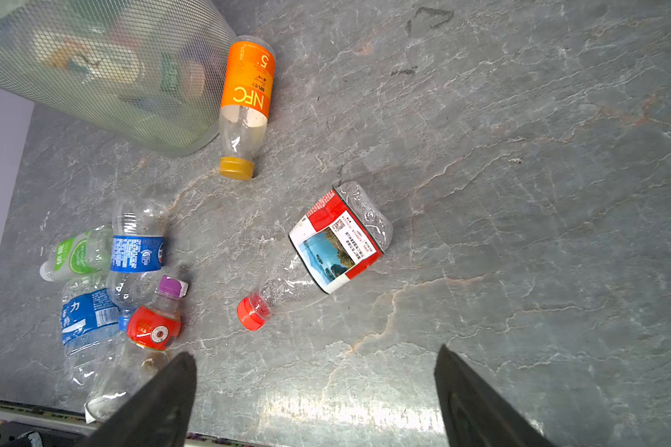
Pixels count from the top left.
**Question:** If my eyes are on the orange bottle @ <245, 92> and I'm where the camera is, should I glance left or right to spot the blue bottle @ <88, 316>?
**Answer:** left

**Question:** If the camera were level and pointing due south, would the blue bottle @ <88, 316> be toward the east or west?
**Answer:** east

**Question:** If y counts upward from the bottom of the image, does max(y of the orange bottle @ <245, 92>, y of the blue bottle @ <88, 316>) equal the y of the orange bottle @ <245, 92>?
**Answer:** yes

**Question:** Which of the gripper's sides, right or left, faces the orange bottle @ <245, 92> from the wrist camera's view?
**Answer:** left

